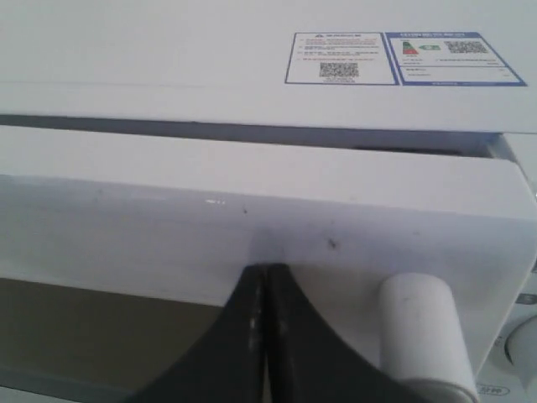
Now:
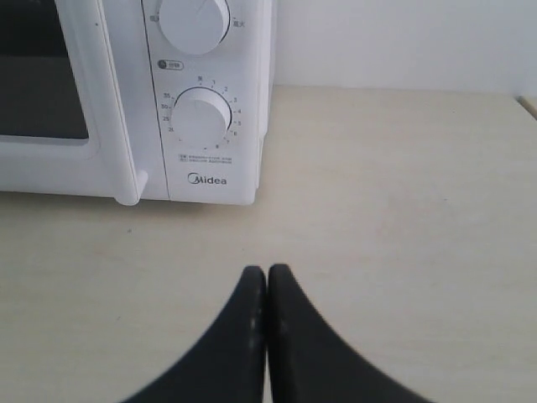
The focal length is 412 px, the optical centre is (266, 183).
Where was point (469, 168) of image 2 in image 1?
out of view
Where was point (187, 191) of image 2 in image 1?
out of view
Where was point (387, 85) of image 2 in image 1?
out of view
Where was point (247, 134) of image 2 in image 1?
out of view
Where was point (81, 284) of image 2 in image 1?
out of view
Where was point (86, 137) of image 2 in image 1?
out of view
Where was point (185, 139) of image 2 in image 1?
out of view
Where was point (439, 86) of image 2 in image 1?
out of view
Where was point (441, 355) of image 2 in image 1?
out of view
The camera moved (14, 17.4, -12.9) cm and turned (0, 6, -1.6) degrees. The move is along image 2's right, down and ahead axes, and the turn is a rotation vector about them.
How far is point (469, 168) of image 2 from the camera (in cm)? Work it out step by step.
Same point in image 1: out of view, so can't triangulate
Depth ≈ 49.7 cm
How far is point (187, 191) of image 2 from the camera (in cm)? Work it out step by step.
Same point in image 1: out of view, so can't triangulate
Depth ≈ 39.1 cm
